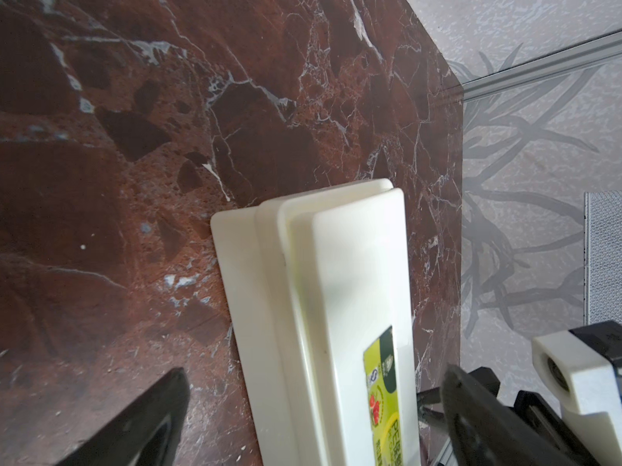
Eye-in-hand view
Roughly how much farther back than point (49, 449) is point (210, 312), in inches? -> 2.1 in
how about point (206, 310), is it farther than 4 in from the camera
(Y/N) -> Y
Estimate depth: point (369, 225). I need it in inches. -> 4.8 in
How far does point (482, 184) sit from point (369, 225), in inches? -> 26.5 in
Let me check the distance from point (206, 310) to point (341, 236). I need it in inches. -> 4.3 in
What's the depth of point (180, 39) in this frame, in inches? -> 6.1 in
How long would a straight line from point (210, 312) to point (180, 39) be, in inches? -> 6.2 in
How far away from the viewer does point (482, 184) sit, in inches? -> 25.6 in
